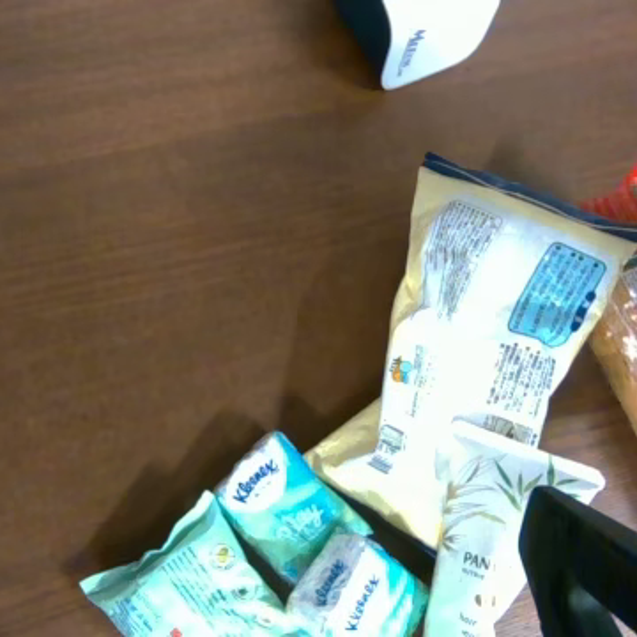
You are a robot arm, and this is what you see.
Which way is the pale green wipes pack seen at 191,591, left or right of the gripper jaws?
left
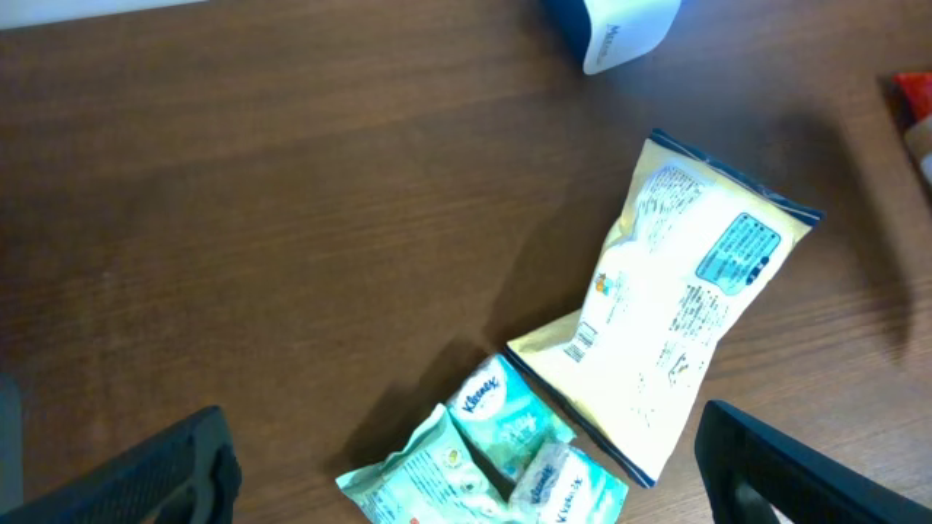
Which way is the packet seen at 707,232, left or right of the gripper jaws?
right
